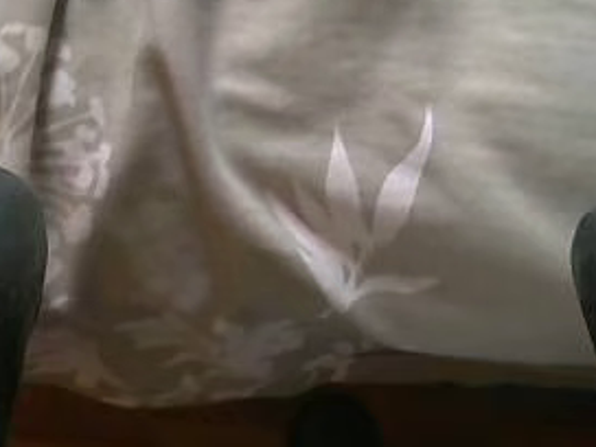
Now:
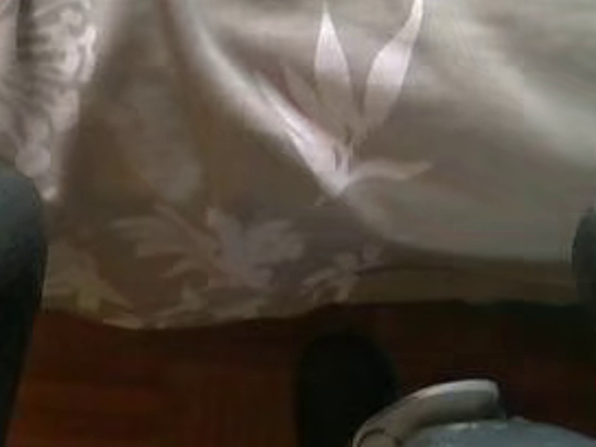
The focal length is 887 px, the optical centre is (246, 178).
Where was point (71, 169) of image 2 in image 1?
[81, 279]
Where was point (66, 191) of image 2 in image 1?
[76, 299]
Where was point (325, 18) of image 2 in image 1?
[336, 140]
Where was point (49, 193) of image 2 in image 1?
[59, 301]
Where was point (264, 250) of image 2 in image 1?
[268, 353]
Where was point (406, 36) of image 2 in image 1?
[415, 159]
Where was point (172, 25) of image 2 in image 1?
[185, 144]
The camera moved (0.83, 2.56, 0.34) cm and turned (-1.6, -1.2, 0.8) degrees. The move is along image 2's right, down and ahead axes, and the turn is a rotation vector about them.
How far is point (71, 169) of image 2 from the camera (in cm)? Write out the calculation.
Same point in image 1: (81, 279)
Lens distortion: small
Corrected for the turn = (81, 279) rotated by (1.6, 1.2, -0.8) degrees = (102, 256)
Parallax in y = 256 − 169 = 87 px
Pixels from centre = 256 − 178 = 78 px
Depth = (focal length × move down − pixels from centre × move ahead) / parallax = (887 × 2.56 − 78 × 0.34) / 87 = (2270.72 − 26.52) / 87 = 2244.2 / 87 = 25.8 cm
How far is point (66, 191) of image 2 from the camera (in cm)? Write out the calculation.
Same point in image 1: (76, 299)
Lens distortion: small
Corrected for the turn = (76, 299) rotated by (1.6, 1.2, -0.8) degrees = (97, 276)
Parallax in y = 276 − 191 = 85 px
Pixels from centre = 276 − 178 = 98 px
Depth = (focal length × move down − pixels from centre × move ahead) / parallax = (887 × 2.56 − 98 × 0.34) / 85 = (2270.72 − 33.32) / 85 = 2237.4 / 85 = 26.3 cm
